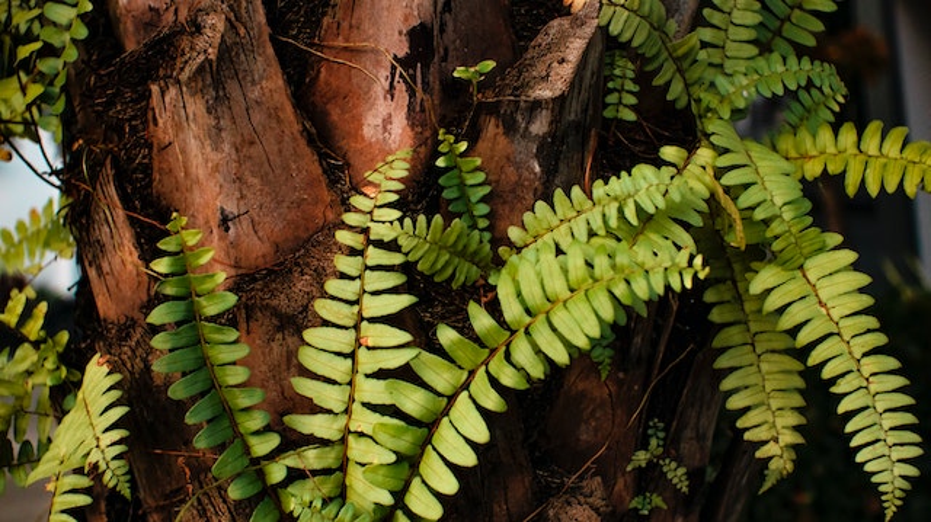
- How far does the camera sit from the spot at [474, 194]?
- around 0.889m
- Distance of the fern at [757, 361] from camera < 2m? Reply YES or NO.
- YES
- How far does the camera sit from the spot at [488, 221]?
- around 0.903m
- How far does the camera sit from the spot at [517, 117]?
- around 0.893m
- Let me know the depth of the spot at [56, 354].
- around 0.972m
